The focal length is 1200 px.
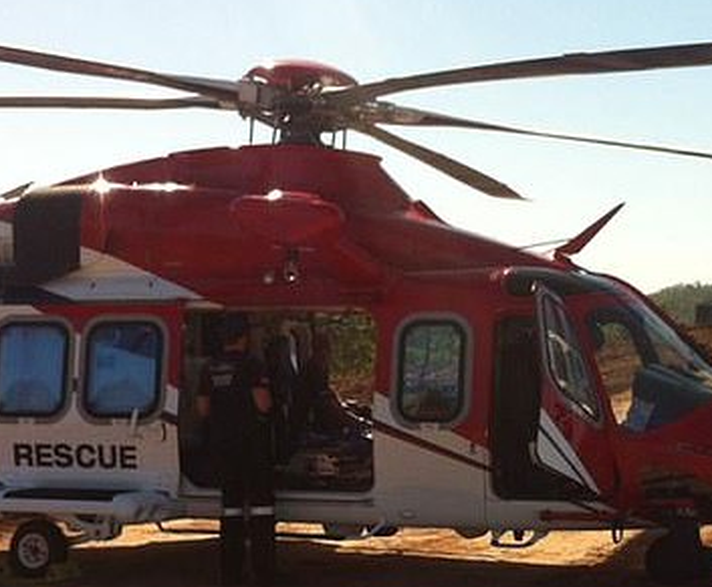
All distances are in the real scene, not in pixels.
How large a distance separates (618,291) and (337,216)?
240 centimetres

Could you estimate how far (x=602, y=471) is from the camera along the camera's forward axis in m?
9.27

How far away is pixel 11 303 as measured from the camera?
1081 cm

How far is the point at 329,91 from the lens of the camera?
1000cm

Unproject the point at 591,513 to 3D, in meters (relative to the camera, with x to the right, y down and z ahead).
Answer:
(1.84, 1.72, 9.35)

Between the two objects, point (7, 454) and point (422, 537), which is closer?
point (7, 454)

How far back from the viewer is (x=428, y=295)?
9.96 m

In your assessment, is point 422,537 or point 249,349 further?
point 422,537

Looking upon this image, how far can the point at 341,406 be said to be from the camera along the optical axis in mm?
11873

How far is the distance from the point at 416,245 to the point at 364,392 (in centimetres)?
1149

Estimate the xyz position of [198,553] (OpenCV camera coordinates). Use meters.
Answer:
(-1.53, 2.53, 11.52)

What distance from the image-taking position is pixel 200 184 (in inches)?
417

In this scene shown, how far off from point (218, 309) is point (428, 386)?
76.7 inches

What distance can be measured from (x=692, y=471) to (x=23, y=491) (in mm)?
5659

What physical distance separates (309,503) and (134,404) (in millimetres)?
1770

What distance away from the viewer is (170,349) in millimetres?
10343

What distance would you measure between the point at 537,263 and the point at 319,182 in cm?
196

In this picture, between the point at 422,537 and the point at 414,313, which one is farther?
the point at 422,537

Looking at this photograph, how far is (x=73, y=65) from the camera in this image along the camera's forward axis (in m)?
8.89

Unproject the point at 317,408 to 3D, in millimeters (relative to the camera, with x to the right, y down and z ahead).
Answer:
(-374, 1119, 11618)

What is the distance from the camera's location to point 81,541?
10.5 metres
